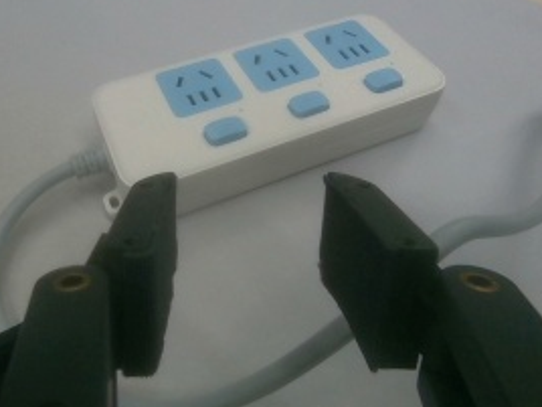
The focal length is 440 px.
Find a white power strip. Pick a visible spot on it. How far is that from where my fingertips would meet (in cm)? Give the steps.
Where the fingertips would meet: pixel (246, 203), depth ~ 11.2 cm
White power strip: pixel (235, 118), depth ~ 19.8 cm
Ahead = object depth - fingertip depth = 19.8 - 11.2 = 8.6 cm
Right of the fingertips ~ 0.2 cm
Down from the fingertips ~ -3.3 cm
Straight-line distance = sqrt(ahead**2 + right**2 + down**2) = sqrt(8.6**2 + 0.2**2 + (-3.3)**2) = 9.2 cm
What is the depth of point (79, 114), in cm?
24.6
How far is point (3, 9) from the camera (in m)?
0.31
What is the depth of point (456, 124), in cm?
23.9
